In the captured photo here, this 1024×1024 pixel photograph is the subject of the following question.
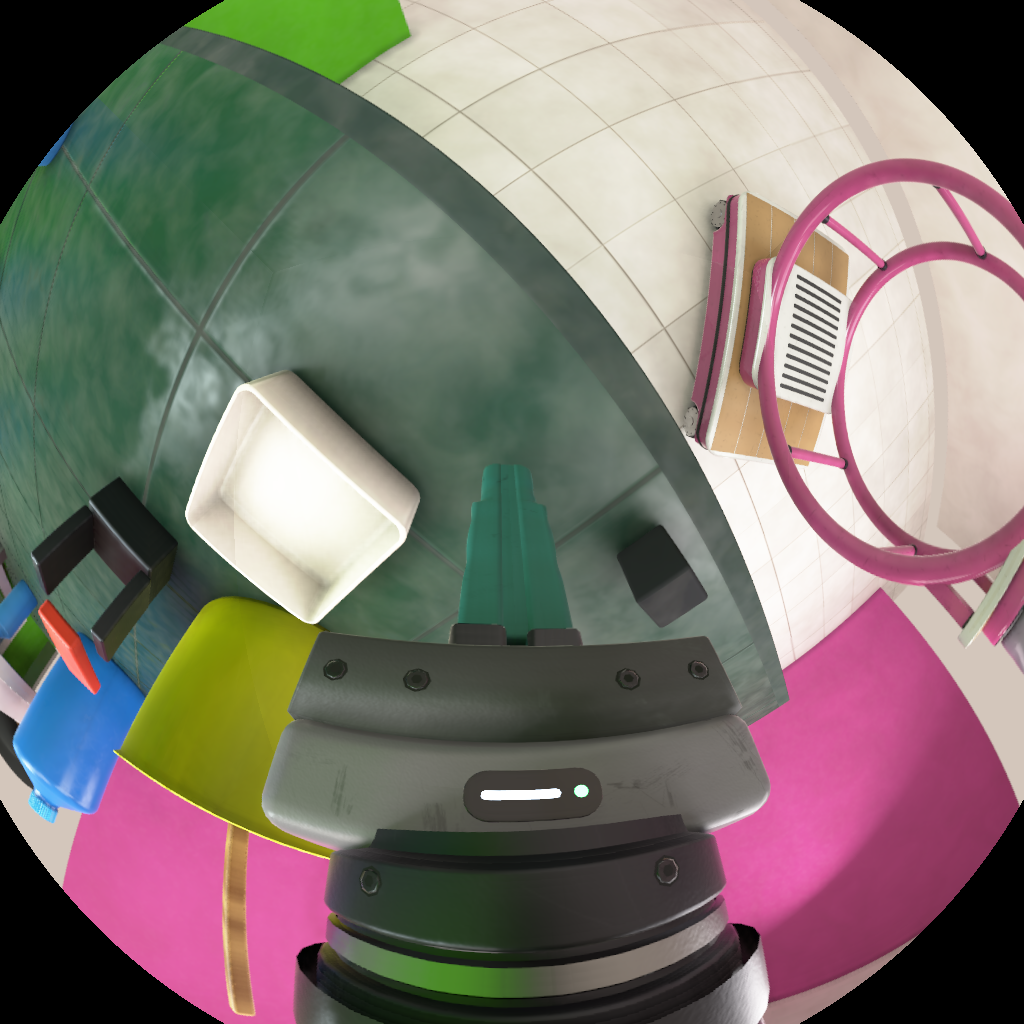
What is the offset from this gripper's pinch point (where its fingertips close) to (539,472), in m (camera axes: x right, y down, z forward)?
(0.019, -0.009, 0.042)

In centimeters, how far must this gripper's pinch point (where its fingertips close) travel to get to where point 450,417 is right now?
5.4

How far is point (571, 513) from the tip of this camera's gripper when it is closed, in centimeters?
7.2

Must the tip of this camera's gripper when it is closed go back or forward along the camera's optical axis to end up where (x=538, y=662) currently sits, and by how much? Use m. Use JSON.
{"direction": "back", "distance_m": 0.108}

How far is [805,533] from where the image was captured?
4.268ft

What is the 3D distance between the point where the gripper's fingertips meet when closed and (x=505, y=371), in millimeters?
61

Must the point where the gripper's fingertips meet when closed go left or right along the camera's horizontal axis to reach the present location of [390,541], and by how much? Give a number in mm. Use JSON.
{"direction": "left", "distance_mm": 65}

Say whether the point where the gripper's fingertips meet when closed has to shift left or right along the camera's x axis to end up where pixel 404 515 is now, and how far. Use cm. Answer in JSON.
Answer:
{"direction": "left", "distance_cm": 5.3}

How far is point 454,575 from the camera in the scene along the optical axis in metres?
0.247

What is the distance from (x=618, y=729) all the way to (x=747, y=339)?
3.260 ft

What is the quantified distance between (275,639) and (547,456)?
0.257m

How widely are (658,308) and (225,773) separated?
1.210 m

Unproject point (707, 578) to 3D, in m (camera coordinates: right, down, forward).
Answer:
(0.164, 0.056, 0.262)

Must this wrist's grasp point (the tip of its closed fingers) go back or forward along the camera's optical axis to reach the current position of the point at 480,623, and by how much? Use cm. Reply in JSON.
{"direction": "back", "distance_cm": 8.9}

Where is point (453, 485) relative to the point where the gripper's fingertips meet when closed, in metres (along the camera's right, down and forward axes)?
(-0.033, -0.001, 0.044)

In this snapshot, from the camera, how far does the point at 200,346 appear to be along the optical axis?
149 millimetres

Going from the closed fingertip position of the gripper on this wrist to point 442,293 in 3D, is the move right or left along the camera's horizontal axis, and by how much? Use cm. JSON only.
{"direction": "left", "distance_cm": 3.3}

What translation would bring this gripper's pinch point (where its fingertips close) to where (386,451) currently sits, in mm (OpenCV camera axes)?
(-71, -21, 30)

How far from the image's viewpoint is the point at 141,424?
0.546ft

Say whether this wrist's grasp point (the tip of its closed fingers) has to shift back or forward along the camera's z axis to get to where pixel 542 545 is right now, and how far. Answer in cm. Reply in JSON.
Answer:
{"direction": "back", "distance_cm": 6.0}
